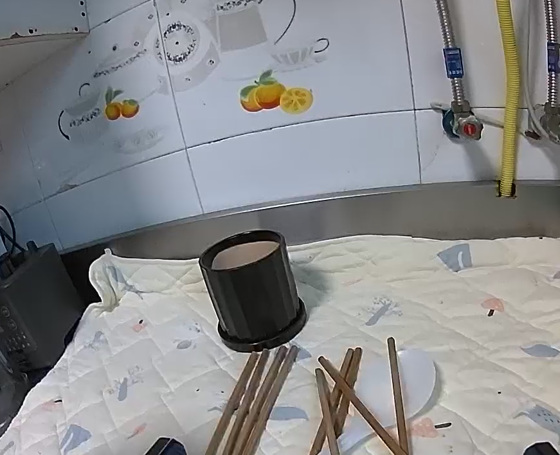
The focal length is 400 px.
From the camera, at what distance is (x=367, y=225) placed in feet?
1.809

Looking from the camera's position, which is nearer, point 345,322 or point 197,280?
point 345,322

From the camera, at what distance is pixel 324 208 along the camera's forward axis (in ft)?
1.824

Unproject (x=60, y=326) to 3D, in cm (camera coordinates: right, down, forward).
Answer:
(-37.5, 13.8, 57.8)

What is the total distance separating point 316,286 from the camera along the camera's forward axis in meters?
0.552

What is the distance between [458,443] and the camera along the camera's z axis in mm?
258

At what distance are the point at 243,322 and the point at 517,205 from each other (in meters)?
0.406

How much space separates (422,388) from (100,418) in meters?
0.367

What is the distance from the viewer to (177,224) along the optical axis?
615 mm

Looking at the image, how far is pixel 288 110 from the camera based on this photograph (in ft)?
1.772

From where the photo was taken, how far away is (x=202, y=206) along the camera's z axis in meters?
0.623

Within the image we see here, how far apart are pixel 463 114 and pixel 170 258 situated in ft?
1.588

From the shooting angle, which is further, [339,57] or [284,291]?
[339,57]

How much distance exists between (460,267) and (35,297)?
638 millimetres

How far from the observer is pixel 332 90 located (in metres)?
0.517

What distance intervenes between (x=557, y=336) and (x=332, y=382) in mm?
251

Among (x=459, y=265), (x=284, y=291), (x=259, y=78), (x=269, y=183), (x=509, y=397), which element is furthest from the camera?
(x=269, y=183)

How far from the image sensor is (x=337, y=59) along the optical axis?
0.499m

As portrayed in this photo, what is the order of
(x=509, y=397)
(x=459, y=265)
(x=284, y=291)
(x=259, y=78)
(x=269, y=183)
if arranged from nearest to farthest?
1. (x=509, y=397)
2. (x=284, y=291)
3. (x=459, y=265)
4. (x=259, y=78)
5. (x=269, y=183)

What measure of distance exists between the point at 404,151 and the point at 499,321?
26.5cm

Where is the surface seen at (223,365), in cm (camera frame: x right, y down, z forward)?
(-6.9, 15.8, 43.9)

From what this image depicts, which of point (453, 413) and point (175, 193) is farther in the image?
point (175, 193)

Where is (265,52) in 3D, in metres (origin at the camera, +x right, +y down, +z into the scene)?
(-0.029, -0.246, 0.513)
